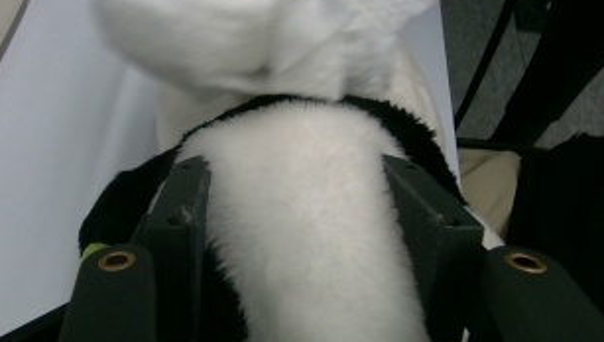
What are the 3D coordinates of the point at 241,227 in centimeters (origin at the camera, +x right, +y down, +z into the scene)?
(-1.4, 1.2, 9.3)

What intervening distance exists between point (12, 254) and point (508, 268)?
0.781 feet

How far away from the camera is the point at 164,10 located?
99mm

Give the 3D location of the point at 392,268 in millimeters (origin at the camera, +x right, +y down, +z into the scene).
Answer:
(17, 19, 86)

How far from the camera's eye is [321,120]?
0.432ft

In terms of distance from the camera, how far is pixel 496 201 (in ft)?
1.268

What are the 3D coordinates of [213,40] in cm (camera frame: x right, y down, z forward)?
(-2.3, -3.4, 10.8)

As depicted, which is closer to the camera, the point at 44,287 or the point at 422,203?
the point at 422,203

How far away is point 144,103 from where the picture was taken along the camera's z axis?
0.857 feet

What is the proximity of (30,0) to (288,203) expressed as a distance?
0.283 metres

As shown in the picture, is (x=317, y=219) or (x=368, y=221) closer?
(x=368, y=221)

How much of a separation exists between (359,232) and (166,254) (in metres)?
0.039

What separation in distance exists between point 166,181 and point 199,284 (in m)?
0.022

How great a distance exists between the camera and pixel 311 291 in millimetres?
101

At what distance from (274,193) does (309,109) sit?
0.105ft

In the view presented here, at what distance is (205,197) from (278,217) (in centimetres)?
2.6

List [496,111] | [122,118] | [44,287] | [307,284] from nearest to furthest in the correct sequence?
[307,284] < [44,287] < [122,118] < [496,111]

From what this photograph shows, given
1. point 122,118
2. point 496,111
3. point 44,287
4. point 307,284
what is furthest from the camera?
point 496,111

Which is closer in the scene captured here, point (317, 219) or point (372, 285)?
point (372, 285)

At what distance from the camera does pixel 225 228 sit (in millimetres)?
90

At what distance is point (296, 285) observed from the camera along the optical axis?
0.334ft

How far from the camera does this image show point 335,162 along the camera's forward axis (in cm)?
11.8

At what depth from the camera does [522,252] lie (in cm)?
7.6
